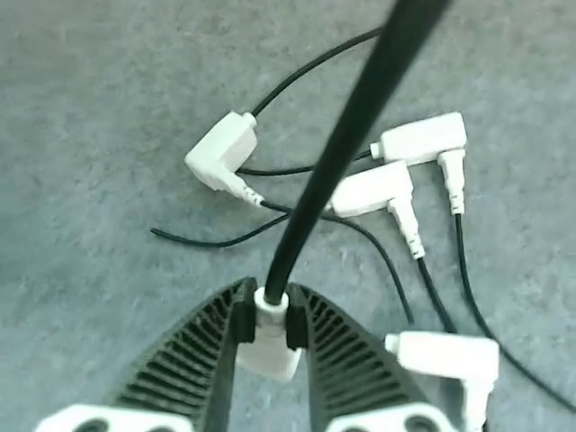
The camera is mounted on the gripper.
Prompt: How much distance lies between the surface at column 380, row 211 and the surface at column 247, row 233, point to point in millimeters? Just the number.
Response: 91

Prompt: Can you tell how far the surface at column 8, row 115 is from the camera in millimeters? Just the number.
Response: 355

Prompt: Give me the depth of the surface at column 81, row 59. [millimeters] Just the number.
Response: 356

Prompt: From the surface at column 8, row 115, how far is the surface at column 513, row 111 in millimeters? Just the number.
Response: 404

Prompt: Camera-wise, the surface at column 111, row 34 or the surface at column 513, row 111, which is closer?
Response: surface at column 513, row 111

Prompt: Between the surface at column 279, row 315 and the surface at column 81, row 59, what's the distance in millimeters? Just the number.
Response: 342

